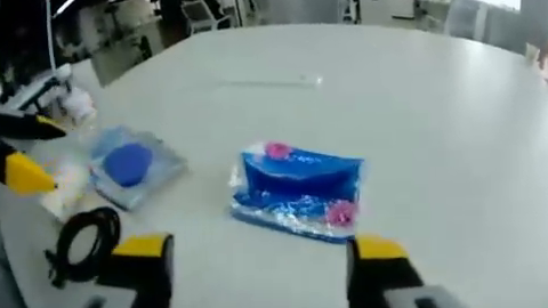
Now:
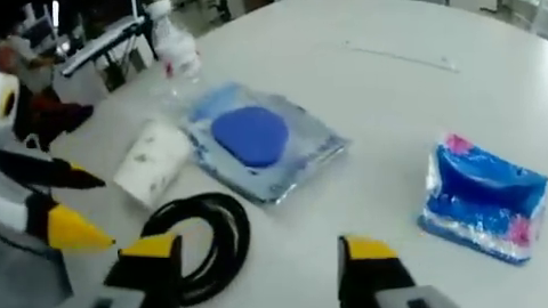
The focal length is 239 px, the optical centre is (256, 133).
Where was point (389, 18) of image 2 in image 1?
[269, 48]
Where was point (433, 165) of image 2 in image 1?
[237, 169]
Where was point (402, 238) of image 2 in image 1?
[217, 226]
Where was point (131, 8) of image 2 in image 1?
[50, 61]
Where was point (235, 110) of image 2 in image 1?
[119, 147]
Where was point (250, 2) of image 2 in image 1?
[167, 40]
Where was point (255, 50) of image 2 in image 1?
[147, 94]
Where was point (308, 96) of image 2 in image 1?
[173, 130]
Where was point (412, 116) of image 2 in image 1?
[249, 134]
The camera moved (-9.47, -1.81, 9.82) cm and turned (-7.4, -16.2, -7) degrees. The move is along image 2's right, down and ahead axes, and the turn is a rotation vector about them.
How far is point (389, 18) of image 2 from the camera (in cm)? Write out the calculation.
Match in image 1: (269, 48)
Lens distortion: too large to triangulate
Depth by eye ≈ 52.1 cm
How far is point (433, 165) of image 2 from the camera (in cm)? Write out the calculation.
Match in image 1: (237, 169)
Lens distortion: too large to triangulate
Depth by eye ≈ 15.5 cm
